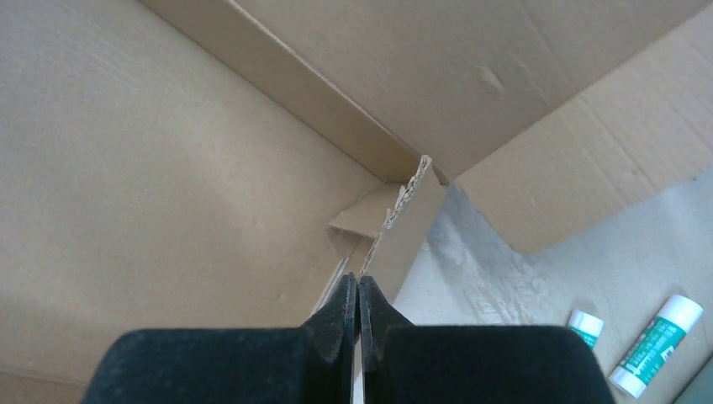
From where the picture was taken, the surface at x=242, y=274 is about 24.9 centimetres away.
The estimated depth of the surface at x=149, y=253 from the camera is 24.3 centimetres.
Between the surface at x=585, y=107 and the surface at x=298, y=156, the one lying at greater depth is the surface at x=298, y=156.
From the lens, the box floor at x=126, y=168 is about 24.1 centimetres away.
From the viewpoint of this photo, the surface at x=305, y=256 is 25.3 centimetres away.
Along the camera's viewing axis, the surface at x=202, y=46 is 24.3 centimetres out.
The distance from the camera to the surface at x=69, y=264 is 23.5 centimetres.
